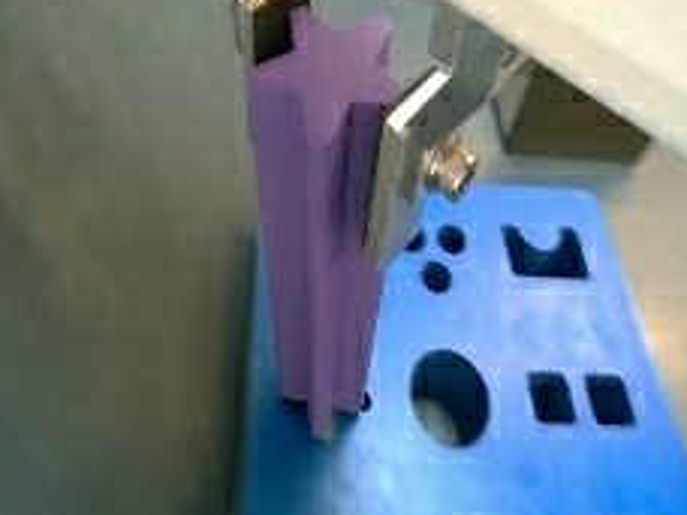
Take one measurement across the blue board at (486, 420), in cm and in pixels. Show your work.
Real span ~ 22.7 cm
Edge pixels: (248, 420), (673, 420)
Span in the image = 673 - 248 = 425 px
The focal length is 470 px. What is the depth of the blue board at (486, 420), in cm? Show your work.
Distance = focal length * real span / span in the image = 470 * 22.7 / 425 = 25.1 cm
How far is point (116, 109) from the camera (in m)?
0.273
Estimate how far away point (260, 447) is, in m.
0.237
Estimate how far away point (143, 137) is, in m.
0.284
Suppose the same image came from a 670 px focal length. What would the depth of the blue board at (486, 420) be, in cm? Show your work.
Distance = focal length * real span / span in the image = 670 * 22.7 / 425 = 35.8 cm
